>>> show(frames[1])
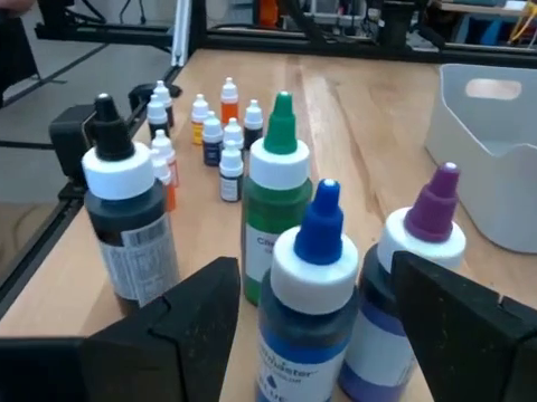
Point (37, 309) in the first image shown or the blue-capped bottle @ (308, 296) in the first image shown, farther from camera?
point (37, 309) in the first image shown

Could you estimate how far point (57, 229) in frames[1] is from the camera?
approx. 0.256 m

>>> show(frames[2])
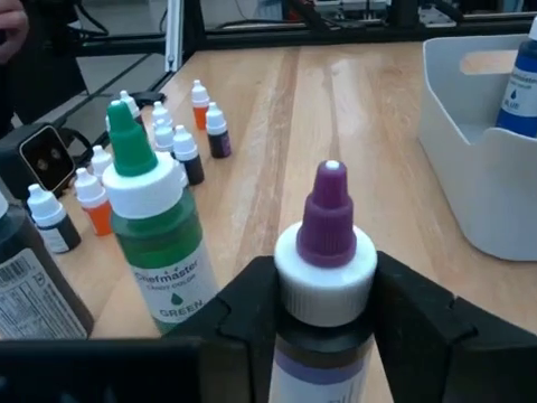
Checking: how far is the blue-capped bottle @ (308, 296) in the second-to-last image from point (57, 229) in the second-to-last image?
approx. 0.218 m

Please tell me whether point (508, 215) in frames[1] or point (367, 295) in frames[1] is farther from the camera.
point (508, 215) in frames[1]

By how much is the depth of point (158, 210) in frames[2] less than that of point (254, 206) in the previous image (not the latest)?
0.032 m

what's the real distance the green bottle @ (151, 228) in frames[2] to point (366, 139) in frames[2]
approx. 0.252 m

